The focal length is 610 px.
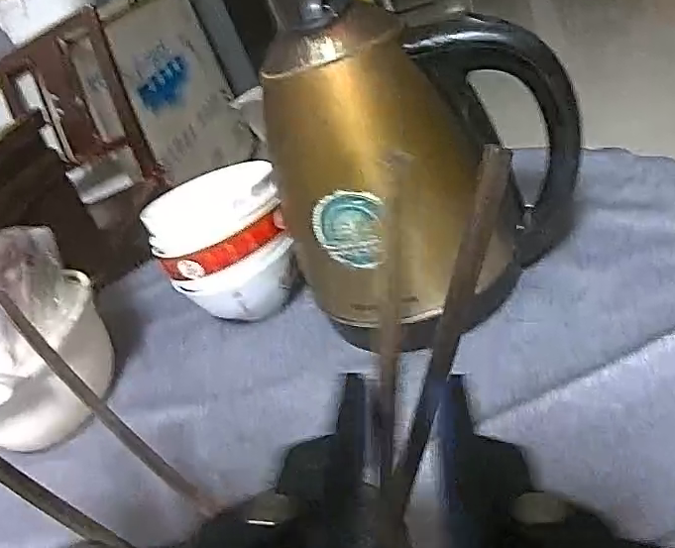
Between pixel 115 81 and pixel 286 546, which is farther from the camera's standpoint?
pixel 115 81

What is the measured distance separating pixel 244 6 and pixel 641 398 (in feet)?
9.900

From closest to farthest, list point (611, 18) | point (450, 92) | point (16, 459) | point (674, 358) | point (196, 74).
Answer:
1. point (674, 358)
2. point (450, 92)
3. point (16, 459)
4. point (196, 74)
5. point (611, 18)

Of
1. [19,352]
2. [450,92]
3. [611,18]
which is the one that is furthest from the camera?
[611,18]

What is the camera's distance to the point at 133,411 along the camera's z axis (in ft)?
1.563

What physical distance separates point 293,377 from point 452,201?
17.3 cm

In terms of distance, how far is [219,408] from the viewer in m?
0.441

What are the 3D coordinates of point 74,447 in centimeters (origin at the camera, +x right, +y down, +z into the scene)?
(-22.2, 14.7, 46.7)

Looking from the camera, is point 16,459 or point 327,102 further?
point 16,459

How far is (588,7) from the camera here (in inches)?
113.66

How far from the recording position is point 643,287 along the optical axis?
0.367 meters

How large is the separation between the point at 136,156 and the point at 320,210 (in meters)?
1.298

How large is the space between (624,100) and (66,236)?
181.5 cm

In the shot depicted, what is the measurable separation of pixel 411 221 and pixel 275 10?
11.095 ft

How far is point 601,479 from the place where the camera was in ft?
0.903

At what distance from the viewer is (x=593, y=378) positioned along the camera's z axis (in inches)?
12.91

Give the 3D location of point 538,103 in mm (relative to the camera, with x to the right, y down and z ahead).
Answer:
(124, -105, 352)

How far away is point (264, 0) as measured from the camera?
3.227 meters

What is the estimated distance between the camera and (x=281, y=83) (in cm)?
35.4

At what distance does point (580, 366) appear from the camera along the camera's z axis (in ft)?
1.114

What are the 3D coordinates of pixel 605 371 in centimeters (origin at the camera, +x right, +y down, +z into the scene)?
(15.4, 5.9, 32.8)

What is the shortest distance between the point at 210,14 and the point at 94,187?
4.577 feet

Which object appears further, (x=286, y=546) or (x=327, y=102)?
(x=327, y=102)
